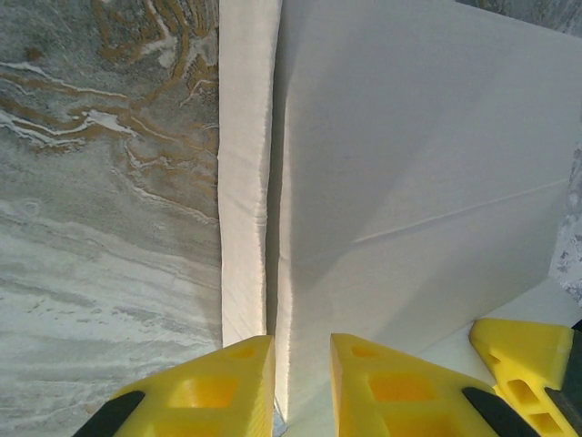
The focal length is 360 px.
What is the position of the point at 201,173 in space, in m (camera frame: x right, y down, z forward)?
(-0.029, -0.014, 0.109)

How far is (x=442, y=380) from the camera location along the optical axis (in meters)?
0.07

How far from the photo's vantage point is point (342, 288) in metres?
0.12

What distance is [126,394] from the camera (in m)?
0.06

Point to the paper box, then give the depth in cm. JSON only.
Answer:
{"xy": [409, 164], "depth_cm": 12.9}

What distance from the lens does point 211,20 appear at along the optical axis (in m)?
0.09

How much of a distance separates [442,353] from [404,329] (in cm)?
3.2

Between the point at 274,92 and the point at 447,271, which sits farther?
the point at 447,271

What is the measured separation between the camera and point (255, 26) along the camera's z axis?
87 millimetres

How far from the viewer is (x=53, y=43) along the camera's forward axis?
76mm

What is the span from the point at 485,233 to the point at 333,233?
0.325 feet

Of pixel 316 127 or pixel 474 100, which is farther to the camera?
pixel 474 100

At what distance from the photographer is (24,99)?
7.6cm

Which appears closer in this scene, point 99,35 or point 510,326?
point 99,35

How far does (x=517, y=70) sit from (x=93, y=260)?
0.19 metres

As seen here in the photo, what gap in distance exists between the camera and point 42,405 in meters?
0.10

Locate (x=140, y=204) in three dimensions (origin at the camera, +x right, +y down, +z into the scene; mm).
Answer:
(-44, -4, 101)

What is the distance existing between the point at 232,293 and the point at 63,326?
50mm
